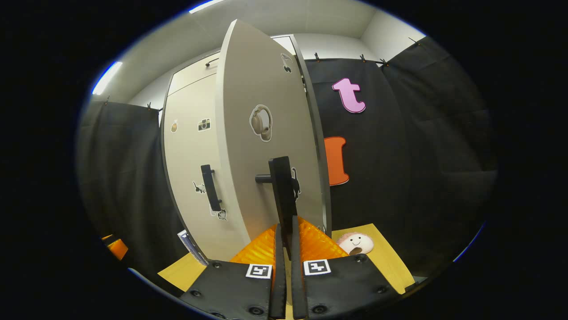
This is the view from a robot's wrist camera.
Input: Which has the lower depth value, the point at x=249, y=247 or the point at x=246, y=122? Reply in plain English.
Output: It's the point at x=249, y=247.
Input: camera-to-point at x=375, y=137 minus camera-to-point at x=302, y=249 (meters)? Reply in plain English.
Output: My estimate is 0.668 meters.
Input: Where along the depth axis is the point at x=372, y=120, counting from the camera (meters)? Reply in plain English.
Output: The point at x=372, y=120 sits about 0.747 meters away.
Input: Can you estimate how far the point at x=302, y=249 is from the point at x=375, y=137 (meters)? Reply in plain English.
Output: About 0.901 meters.
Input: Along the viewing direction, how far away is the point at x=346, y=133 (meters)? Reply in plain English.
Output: The camera is 0.766 meters from the point at x=346, y=133.
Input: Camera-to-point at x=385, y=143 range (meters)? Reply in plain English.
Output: Approximately 0.741 meters.
